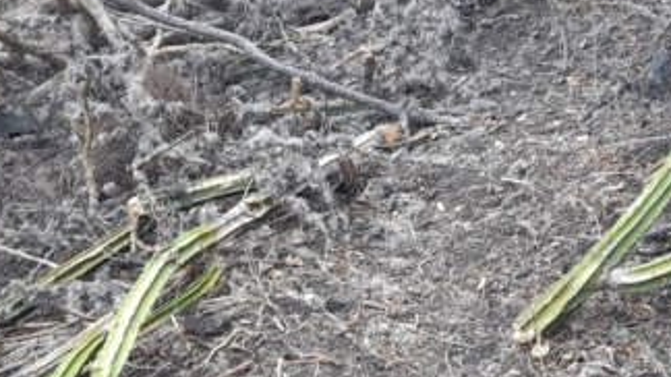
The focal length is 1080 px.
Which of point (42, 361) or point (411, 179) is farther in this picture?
point (411, 179)

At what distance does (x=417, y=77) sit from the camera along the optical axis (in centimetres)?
440

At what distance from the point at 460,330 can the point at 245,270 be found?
0.74 metres

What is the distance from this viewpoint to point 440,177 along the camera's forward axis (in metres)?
3.83

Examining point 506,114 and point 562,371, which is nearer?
point 562,371

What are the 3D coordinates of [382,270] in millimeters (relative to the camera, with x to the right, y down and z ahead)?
(145, 254, 3338)

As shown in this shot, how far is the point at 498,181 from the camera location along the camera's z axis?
372cm

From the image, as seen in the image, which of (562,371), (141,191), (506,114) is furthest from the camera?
(506,114)

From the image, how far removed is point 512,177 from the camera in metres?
3.72

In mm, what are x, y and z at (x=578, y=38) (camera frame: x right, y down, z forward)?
(1041, -640, 4634)

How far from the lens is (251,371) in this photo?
294cm

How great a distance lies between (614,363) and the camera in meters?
2.71

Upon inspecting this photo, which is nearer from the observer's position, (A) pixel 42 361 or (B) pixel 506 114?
(A) pixel 42 361

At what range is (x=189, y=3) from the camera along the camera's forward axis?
5.18 meters

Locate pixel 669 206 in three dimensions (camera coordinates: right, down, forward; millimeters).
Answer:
(1005, 53, 3221)

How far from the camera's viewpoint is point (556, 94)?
4.26 meters

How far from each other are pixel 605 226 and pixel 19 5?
360 centimetres

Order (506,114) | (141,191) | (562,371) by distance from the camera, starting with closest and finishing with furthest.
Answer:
1. (562,371)
2. (141,191)
3. (506,114)

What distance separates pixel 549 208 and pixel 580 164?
0.30 m

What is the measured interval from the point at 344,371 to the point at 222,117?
1680mm

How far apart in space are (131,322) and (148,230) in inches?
27.4

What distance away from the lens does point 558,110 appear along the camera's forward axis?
13.5ft

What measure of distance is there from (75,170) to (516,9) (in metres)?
2.17
